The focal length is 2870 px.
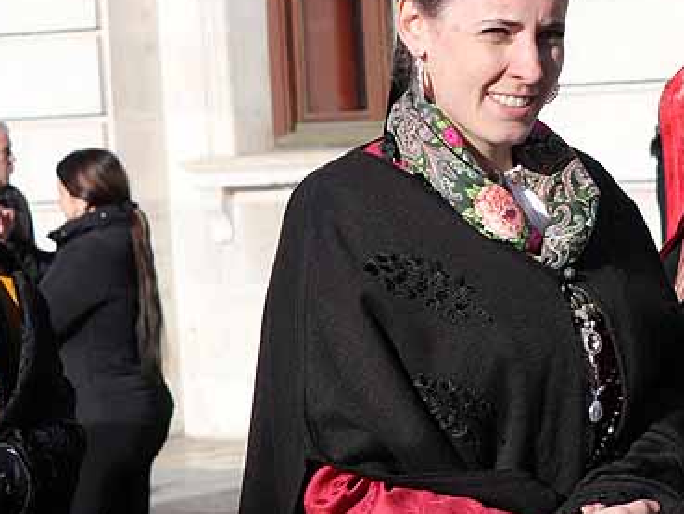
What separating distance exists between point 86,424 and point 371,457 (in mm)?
5255

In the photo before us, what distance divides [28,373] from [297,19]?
10.4 metres

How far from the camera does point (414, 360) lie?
13.0ft

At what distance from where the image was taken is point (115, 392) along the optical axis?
30.4ft

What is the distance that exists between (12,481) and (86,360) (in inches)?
157

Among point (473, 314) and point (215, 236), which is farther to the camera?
point (215, 236)

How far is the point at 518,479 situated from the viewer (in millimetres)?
3956

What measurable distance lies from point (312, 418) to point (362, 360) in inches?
4.9

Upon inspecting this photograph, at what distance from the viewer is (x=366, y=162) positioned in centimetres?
409

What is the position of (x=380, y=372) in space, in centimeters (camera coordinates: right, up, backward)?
(5, -16, -393)

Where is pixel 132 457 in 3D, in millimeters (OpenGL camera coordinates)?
(-672, -643, -9315)

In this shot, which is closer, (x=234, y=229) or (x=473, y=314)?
(x=473, y=314)

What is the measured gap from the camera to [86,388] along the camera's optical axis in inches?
364

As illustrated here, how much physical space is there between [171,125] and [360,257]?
11.8 metres

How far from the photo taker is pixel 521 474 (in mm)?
3967

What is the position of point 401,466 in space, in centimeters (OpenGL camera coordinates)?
(8, -29, -395)

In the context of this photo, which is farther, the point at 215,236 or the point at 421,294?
the point at 215,236

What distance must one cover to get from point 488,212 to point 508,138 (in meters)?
0.12

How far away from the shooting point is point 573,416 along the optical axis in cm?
400

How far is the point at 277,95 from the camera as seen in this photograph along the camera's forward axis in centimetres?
1563

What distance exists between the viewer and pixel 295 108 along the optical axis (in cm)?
1572
